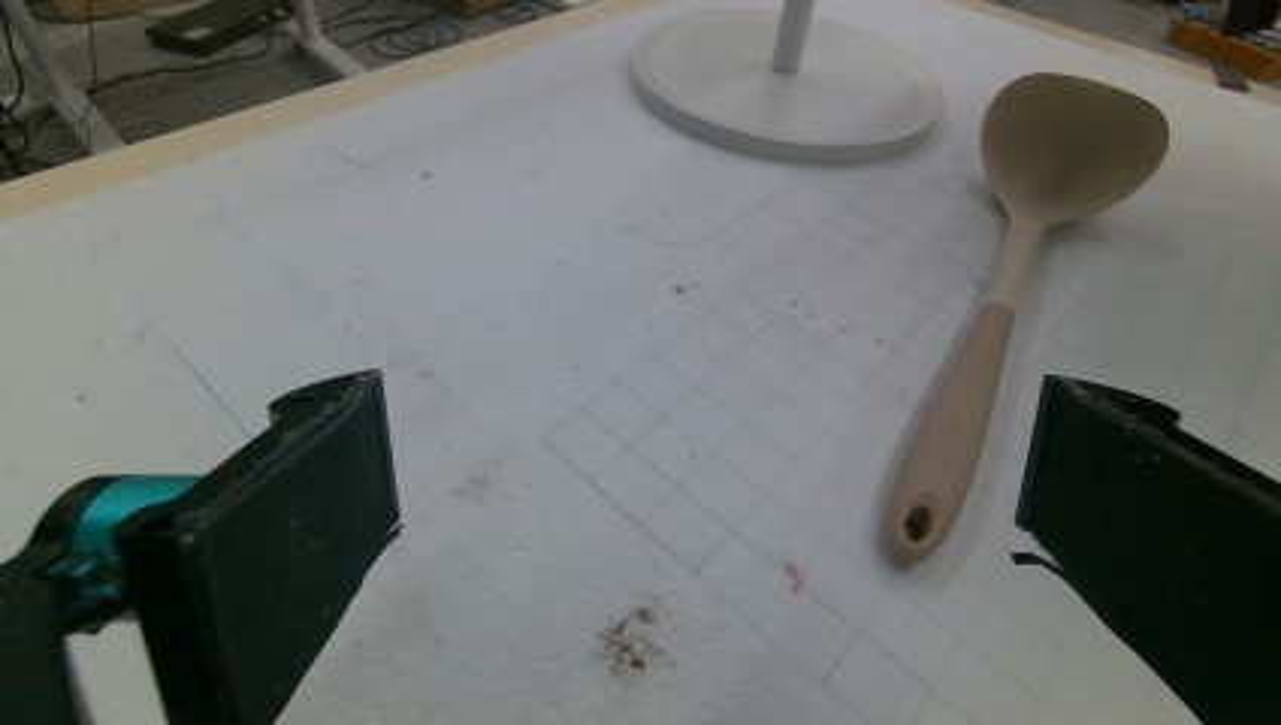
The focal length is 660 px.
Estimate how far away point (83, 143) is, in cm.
137.0
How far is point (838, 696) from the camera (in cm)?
18.3
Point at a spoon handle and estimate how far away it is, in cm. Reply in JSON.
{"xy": [944, 445], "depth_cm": 22.7}
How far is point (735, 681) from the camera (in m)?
0.18
